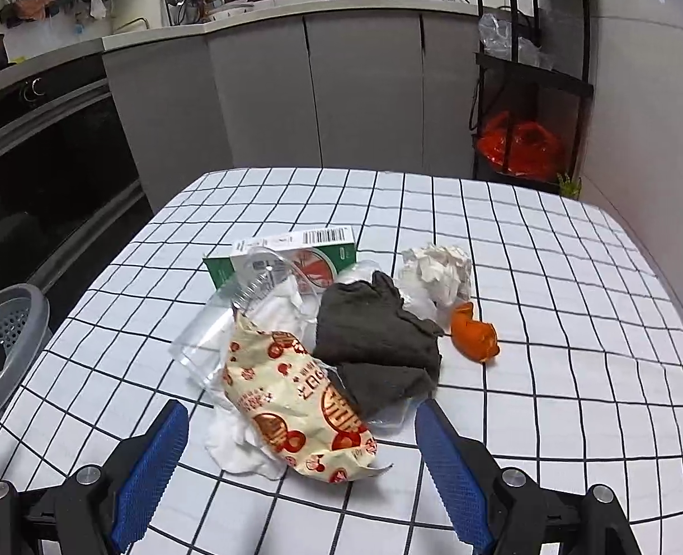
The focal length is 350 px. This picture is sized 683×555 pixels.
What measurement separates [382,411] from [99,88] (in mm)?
873

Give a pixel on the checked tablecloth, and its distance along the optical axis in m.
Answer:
(552, 389), 0.209 m

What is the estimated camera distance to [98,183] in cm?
62.9

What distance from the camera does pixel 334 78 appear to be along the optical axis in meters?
1.00

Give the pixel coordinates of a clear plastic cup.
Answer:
(222, 322)

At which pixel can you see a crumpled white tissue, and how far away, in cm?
(437, 274), 23.8 cm

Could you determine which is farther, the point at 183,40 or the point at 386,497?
the point at 183,40

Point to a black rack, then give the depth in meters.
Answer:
(530,70), 0.555 meters

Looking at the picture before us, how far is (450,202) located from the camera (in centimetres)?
41.9

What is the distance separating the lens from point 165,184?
88.2cm

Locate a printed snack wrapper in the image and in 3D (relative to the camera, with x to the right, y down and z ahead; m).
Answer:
(300,406), at (-0.019, 0.061, 0.155)

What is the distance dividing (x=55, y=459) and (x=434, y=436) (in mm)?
270

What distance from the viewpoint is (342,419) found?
0.516ft

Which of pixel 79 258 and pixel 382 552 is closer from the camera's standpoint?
pixel 382 552

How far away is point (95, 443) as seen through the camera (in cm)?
18.3

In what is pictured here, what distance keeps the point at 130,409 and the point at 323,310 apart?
0.16 m

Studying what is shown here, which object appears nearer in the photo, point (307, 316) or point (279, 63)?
point (307, 316)

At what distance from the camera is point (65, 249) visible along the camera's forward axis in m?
0.55

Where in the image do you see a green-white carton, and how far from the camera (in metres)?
(295, 258), 0.272 metres

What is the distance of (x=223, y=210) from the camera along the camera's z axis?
43.9cm

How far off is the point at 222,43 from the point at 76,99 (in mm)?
623

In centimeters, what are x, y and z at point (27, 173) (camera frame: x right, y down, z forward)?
(-58.2, -23.1, 42.8)

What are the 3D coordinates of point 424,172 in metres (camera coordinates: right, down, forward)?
(0.297, -0.372, 1.153)
